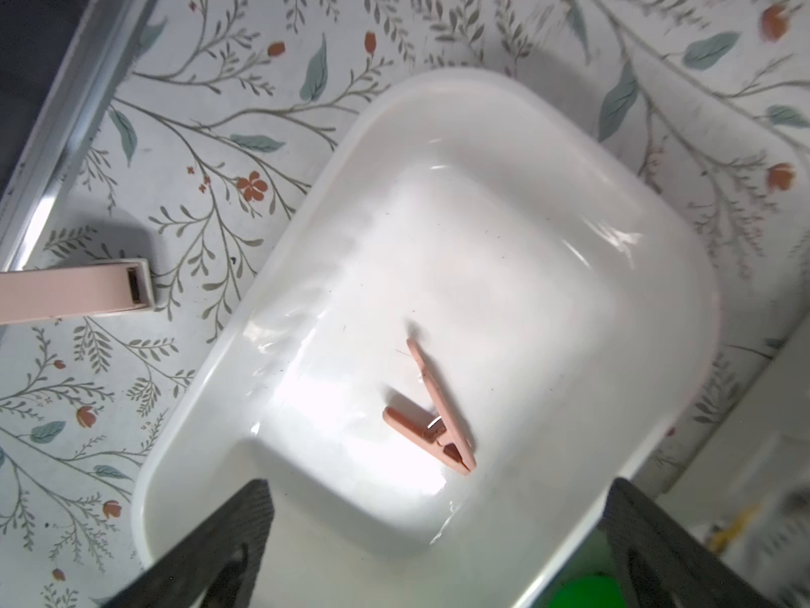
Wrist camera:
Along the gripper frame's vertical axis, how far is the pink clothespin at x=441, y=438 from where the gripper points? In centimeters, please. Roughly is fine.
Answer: Down by 6 centimeters.
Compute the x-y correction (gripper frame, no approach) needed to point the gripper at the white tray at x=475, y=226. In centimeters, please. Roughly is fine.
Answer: Right by 2 centimeters / up by 4 centimeters.
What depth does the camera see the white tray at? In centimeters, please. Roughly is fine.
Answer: 19 centimeters.
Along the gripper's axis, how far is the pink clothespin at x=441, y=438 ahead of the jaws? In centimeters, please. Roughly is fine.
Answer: 7 centimeters.
